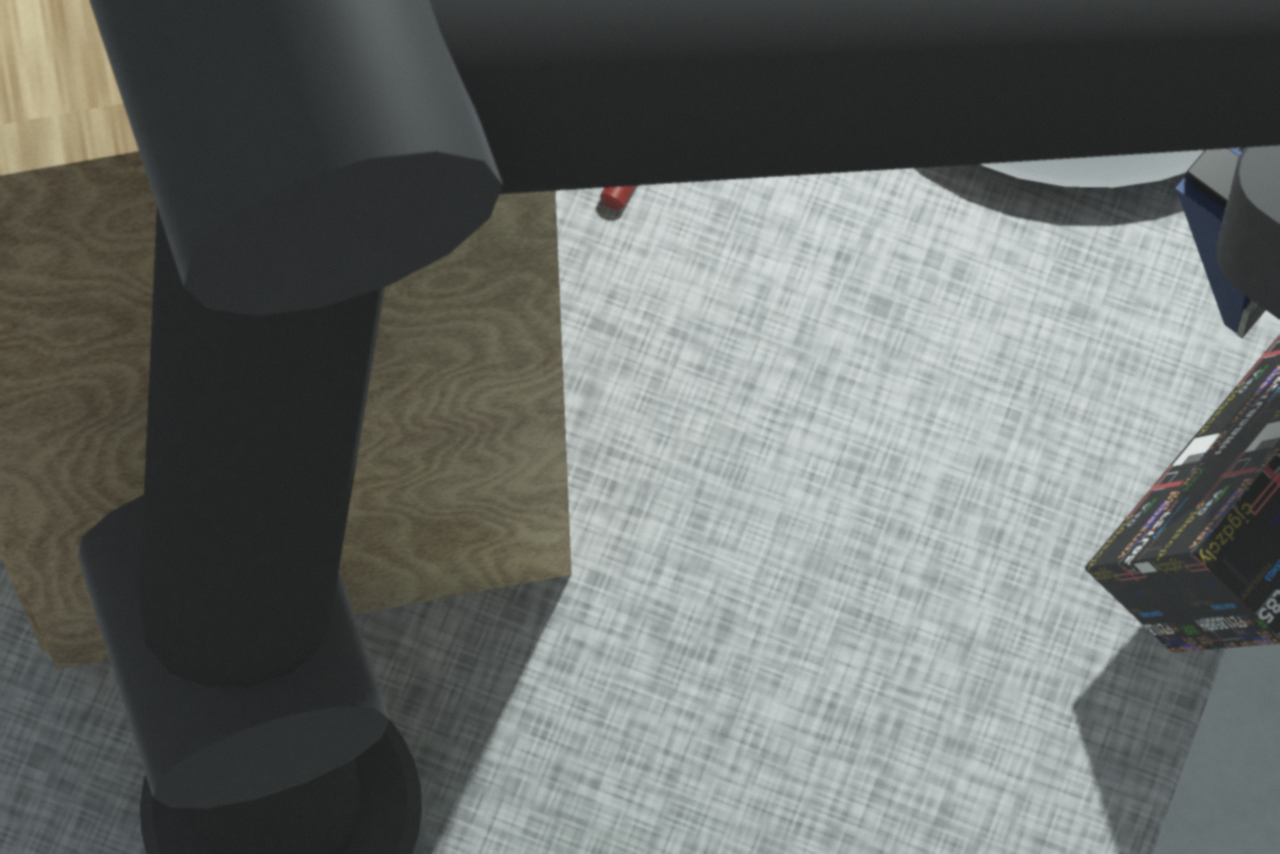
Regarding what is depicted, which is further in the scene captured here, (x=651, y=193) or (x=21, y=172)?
(x=651, y=193)

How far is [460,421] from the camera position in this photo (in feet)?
3.918

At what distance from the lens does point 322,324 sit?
2.915ft

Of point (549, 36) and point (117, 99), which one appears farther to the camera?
point (117, 99)

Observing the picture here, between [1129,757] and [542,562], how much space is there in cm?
18.8

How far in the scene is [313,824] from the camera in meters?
1.221

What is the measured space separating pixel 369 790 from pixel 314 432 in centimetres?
35.0

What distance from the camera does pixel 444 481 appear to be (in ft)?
4.057

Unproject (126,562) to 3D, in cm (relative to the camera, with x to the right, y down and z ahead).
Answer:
(-13.1, 3.4, 110.5)

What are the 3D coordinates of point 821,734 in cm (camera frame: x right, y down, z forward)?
(5.5, 9.3, 131.9)

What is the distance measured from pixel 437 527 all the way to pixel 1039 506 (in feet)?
0.646

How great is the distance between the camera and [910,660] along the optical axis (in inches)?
52.24

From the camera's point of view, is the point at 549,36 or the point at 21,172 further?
the point at 21,172

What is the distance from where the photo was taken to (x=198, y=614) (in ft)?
3.431

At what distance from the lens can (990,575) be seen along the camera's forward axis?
1337mm

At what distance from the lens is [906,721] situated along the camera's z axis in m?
1.320

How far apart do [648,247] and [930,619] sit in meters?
0.151

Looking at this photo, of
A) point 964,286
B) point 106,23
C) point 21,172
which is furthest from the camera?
point 964,286

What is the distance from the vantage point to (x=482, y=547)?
1.296 metres

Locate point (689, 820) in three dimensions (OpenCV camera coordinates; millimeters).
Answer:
(15, 119, 1309)

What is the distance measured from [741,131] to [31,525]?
1.284 ft

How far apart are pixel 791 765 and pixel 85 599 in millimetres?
219

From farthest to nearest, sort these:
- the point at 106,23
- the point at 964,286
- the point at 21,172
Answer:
the point at 964,286 → the point at 21,172 → the point at 106,23
